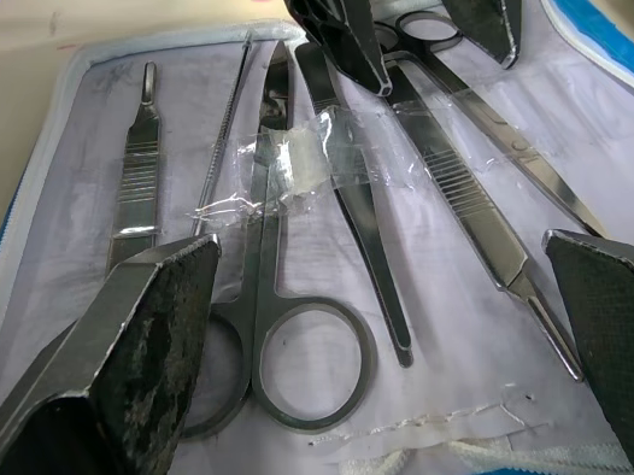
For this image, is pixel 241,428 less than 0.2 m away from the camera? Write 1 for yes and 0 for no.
1
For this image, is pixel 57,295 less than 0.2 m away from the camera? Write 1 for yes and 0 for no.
1
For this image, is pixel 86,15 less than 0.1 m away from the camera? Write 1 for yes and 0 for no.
0
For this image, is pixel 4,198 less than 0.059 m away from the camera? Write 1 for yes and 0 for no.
0
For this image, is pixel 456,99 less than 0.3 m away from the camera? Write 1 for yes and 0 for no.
1
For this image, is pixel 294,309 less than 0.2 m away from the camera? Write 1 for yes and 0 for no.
1
